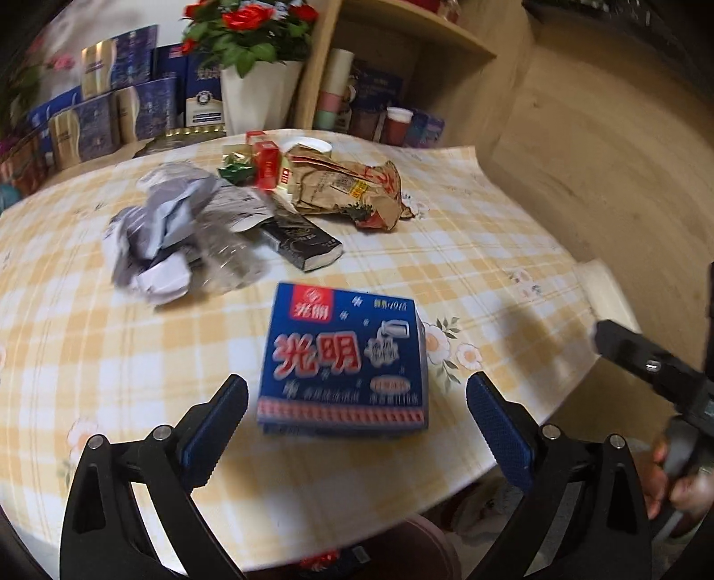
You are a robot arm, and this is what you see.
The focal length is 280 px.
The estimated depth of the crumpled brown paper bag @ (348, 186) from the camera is 25.4 centimetres.
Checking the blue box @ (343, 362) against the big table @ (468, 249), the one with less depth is the blue box.
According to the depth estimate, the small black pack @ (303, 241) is 23.2 centimetres from the camera.
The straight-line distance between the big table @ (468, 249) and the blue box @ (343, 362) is 26.1 centimetres.
